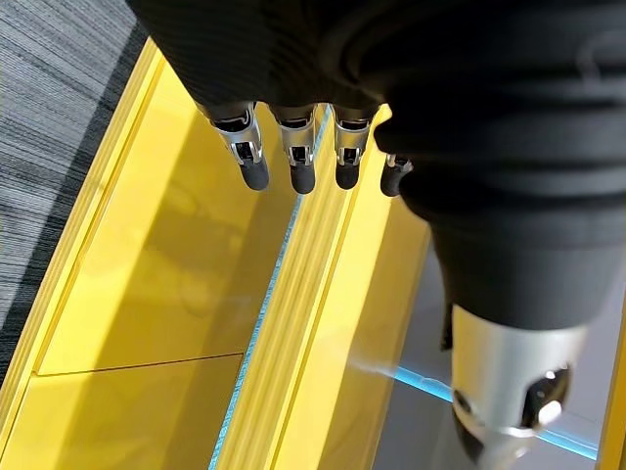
Input: Work out how far the spot at pixel (160, 434) is from the camera's viewpoint. Measure in centimetres.
Output: approximately 57.0 centimetres
Input: From this vantage point, how far off is the spot at pixel (235, 164) (centimetres)?
Output: approximately 58.9 centimetres
Input: camera to the spot at pixel (113, 335) longer than camera to the spot at pixel (392, 201)?
Output: yes
Input: How far off is the spot at pixel (93, 406) from whoever took this picture (centimetres)?
Output: approximately 45.0 centimetres
Input: Can you measure the spot at pixel (113, 335) to the spot at pixel (235, 164) (centimetres)?
Output: approximately 35.1 centimetres
Input: What's the camera's distance to the spot at pixel (94, 257) (centimetres)?
Output: approximately 41.2 centimetres
Input: How far is it from the spot at pixel (93, 406) over to the spot at pixel (94, 257) (centimetres)?
Output: approximately 22.4 centimetres
Input: Estimate how far from the lens the spot at pixel (151, 171) is. Measure in centimetres.
Output: approximately 45.5 centimetres
